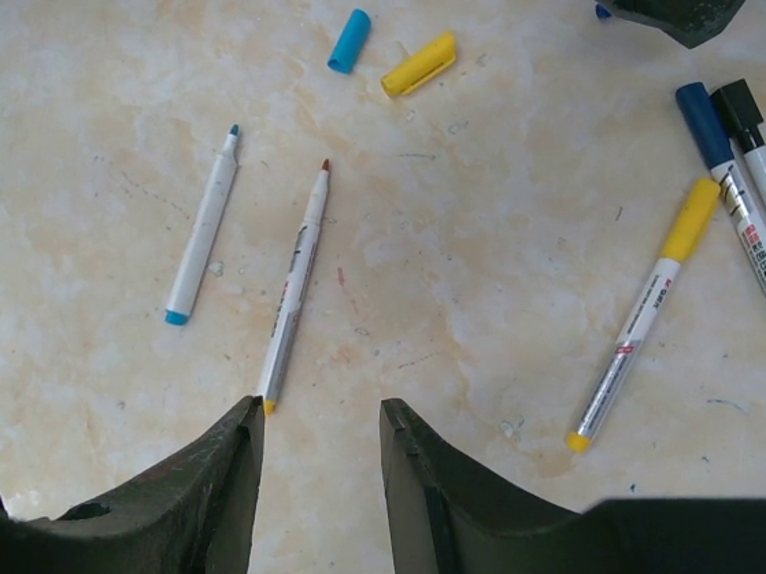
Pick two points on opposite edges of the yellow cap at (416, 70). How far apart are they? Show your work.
True span ~ 4.3 cm
Edges: (385, 92), (456, 43)
Span in pixels = sqrt((456 - 385)**2 + (92 - 43)**2) = 86 px
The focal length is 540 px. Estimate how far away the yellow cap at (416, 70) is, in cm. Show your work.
Distance from the camera = focal length * true span / span in pixels = 540 * 4.3 / 86 = 27.0 cm
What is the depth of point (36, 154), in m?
0.308
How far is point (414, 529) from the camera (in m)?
0.091
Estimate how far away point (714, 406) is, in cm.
25.1
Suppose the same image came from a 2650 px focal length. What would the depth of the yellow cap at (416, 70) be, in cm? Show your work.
Distance from the camera = focal length * true span / span in pixels = 2650 * 4.3 / 86 = 132.5 cm
